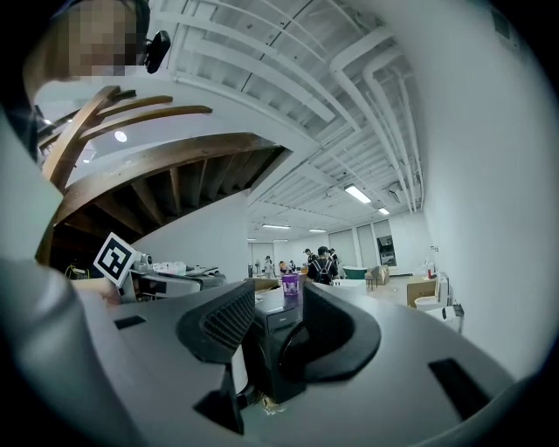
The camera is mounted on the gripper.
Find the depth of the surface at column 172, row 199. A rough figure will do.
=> 112 cm
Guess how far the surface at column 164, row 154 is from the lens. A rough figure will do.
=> 64 cm
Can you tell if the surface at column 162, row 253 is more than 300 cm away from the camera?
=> no
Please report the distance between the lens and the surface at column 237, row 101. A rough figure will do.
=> 82 cm
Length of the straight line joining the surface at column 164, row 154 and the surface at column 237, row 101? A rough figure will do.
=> 68 cm
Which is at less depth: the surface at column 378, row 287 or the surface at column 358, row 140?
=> the surface at column 358, row 140
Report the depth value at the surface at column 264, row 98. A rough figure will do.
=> 100 cm
